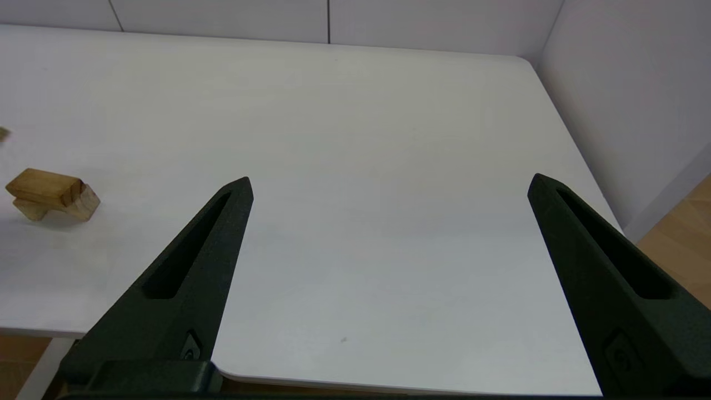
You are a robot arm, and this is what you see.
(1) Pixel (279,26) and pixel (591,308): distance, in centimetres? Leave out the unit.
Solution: 69.0
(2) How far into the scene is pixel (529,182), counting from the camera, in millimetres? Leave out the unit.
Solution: 415
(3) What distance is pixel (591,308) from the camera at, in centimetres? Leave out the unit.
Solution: 8.6
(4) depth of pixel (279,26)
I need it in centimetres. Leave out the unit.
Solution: 64.9
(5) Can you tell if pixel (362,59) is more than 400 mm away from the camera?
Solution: yes
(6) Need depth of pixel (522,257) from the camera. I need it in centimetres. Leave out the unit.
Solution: 33.9
